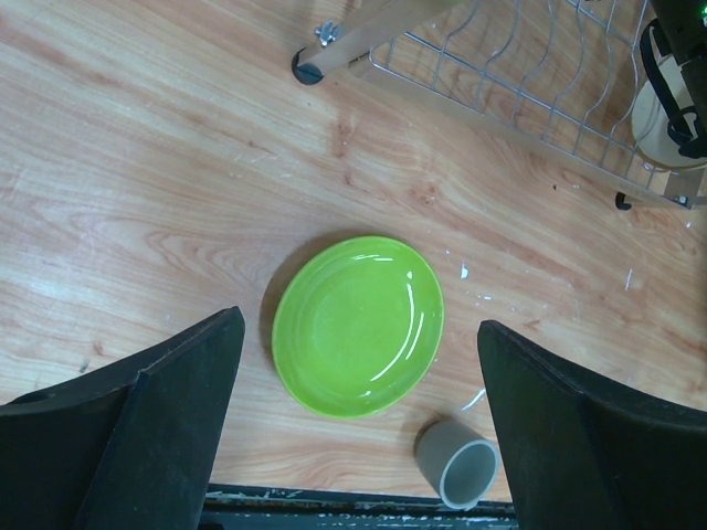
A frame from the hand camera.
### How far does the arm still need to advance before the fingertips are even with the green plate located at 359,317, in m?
~0.114 m.

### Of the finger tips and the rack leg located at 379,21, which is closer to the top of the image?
The rack leg located at 379,21.

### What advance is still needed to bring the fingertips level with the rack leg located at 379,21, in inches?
~5.5 in.

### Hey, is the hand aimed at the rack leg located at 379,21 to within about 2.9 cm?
No.

